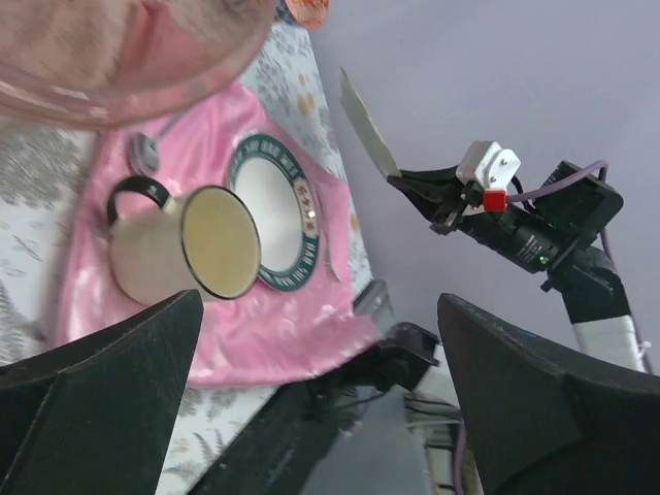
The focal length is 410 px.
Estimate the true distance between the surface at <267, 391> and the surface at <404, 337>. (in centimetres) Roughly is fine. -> 21
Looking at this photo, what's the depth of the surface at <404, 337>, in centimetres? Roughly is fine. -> 56
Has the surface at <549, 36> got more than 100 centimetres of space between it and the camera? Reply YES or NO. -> NO.
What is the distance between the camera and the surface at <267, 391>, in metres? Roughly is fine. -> 0.46
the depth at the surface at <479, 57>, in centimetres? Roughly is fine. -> 69
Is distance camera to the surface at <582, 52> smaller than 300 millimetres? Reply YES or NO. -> NO.
